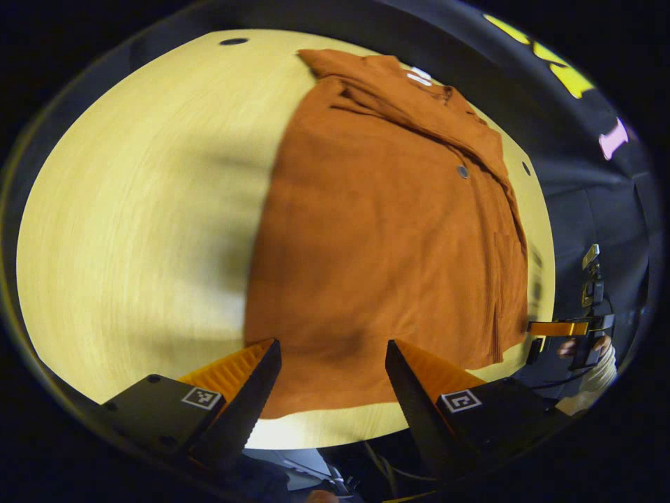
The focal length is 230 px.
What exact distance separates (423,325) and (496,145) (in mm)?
431

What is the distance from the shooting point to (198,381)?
0.245ft

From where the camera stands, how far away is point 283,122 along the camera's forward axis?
183mm

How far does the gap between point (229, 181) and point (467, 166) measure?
0.307 metres

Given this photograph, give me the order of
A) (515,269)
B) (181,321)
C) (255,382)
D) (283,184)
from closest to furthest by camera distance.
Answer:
(255,382)
(181,321)
(283,184)
(515,269)

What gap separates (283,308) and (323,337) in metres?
0.040

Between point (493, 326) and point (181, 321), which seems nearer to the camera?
point (181, 321)

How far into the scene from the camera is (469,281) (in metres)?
0.219

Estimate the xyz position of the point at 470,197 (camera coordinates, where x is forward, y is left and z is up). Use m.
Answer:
(0.253, -0.182, 0.084)

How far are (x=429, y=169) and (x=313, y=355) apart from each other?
0.843ft

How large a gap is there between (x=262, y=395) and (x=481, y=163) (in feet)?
1.366

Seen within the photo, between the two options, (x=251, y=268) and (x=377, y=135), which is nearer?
(x=251, y=268)

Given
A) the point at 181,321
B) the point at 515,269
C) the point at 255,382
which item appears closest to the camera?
the point at 255,382

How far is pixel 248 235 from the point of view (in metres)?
0.157

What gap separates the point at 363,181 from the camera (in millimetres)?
199

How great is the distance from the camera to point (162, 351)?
11.3 cm

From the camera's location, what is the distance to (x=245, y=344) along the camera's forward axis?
0.140 meters

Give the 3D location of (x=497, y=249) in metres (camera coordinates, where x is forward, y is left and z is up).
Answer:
(0.249, -0.223, 0.006)

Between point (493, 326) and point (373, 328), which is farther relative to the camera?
point (493, 326)

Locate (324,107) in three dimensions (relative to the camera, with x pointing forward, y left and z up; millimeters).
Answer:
(197, 13, 178)

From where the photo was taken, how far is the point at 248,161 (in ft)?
0.543

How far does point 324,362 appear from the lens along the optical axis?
0.155 meters

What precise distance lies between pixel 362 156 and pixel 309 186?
0.236ft
